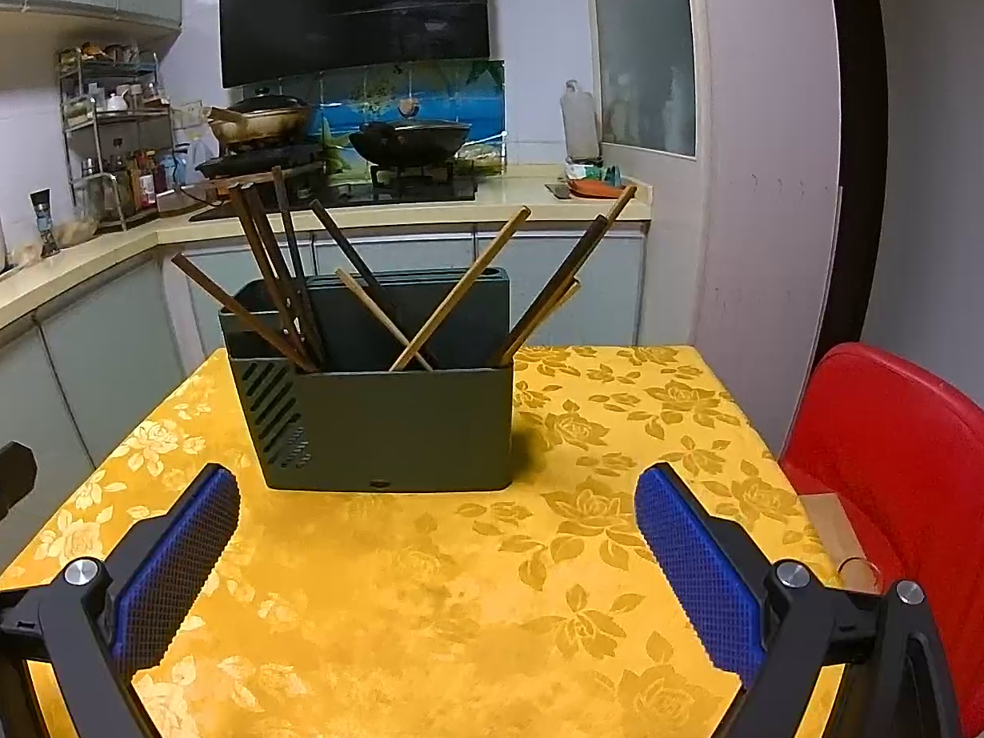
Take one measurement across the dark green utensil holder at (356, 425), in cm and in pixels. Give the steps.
Actual size ≈ 20.4 cm
Edges: (238, 391), (512, 378)
Apparent size = √((512 − 238)² + (391 − 378)²) = 274 px
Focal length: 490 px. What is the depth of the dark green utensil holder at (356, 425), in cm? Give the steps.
Depth = focal length × actual size / apparent size = 490 × 20.4 / 274 = 36.5 cm
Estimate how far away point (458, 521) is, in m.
0.353
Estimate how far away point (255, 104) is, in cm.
116.7
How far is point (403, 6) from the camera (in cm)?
119.9
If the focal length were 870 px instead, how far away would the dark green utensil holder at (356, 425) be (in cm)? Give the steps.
Depth = focal length × actual size / apparent size = 870 × 20.4 / 274 = 64.8 cm
